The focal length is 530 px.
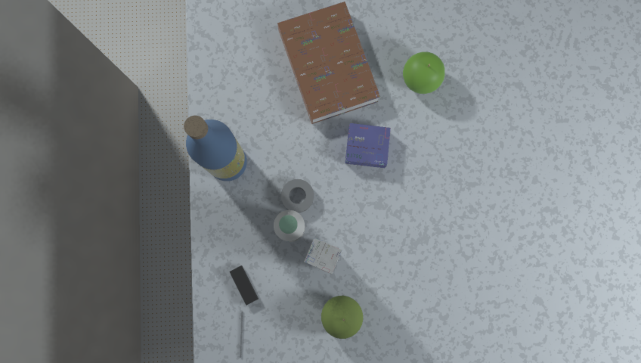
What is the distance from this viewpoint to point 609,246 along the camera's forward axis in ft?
3.349

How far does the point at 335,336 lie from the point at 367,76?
488 millimetres

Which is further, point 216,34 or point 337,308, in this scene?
point 216,34

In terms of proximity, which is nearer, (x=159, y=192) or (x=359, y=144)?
(x=359, y=144)

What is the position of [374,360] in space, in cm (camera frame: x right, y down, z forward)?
(10.1, 33.2, 98.2)

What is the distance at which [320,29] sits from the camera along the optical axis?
1.023 meters

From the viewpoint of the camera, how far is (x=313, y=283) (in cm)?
99.6

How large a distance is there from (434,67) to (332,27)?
21.2 cm

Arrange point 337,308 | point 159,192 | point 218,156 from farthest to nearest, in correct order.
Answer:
point 159,192 > point 337,308 > point 218,156

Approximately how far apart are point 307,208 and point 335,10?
0.390m

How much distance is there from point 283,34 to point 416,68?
0.263 meters

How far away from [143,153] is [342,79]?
105.9 centimetres

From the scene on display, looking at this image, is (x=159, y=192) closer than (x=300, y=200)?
No

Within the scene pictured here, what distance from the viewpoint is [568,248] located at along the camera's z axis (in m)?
1.018

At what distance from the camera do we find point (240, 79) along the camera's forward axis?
1.042 meters

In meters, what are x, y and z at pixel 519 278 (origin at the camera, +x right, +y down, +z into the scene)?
(0.380, 0.185, 1.008)

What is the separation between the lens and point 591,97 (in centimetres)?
105.7

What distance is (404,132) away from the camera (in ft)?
3.405

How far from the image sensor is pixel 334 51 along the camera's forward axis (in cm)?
101.8

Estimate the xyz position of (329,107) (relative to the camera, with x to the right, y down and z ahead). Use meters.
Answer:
(0.018, -0.142, 1.005)

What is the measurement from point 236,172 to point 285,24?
0.305m

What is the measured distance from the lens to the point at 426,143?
1.036 meters

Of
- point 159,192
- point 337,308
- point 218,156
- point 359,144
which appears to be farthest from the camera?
point 159,192
